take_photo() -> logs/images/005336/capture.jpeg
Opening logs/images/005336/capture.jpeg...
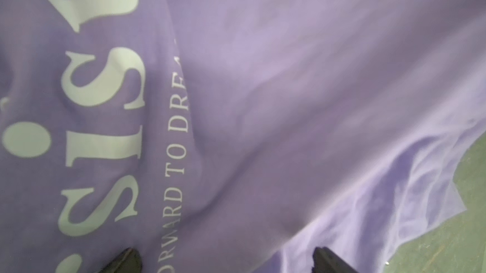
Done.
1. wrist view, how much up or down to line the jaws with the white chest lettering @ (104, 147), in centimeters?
up by 5.2
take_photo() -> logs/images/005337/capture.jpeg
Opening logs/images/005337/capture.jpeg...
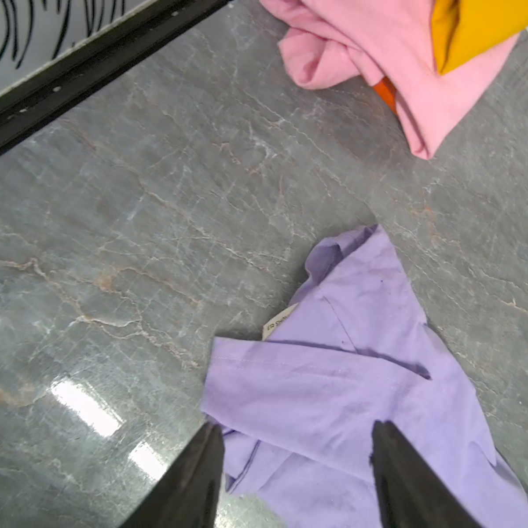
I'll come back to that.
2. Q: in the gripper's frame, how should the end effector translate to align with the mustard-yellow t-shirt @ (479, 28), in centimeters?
right by 14.3, up by 14.0
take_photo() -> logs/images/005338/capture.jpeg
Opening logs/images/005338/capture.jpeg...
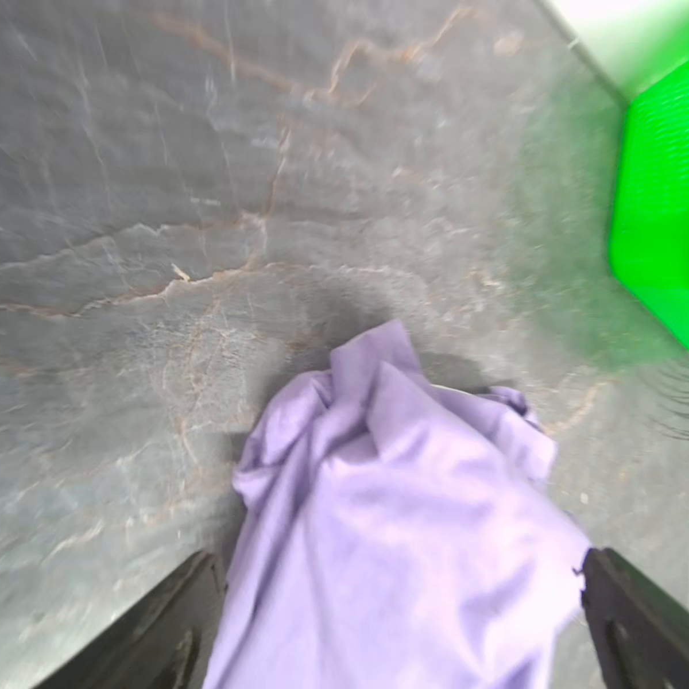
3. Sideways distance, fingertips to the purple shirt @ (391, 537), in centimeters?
left by 0.5
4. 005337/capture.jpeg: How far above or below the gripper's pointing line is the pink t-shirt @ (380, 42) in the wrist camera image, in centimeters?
up by 13.2
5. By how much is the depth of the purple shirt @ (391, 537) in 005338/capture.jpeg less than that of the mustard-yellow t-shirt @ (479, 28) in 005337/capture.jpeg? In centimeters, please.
5.3
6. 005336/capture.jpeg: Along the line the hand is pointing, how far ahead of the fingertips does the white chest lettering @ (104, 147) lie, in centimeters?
1.2
